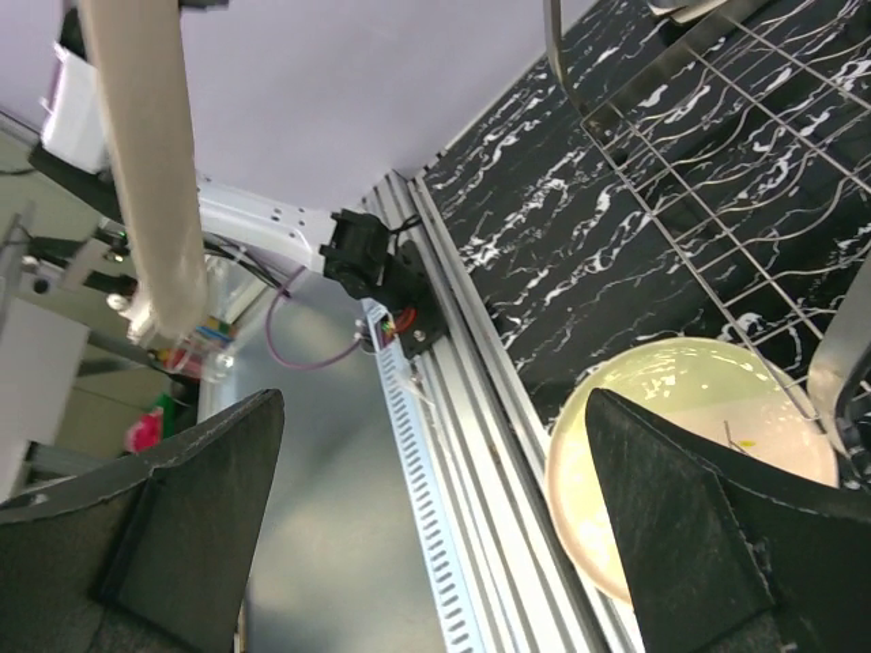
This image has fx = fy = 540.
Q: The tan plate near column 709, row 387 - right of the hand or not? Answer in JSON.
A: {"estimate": true}
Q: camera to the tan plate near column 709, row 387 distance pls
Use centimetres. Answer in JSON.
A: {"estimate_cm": 41.1}
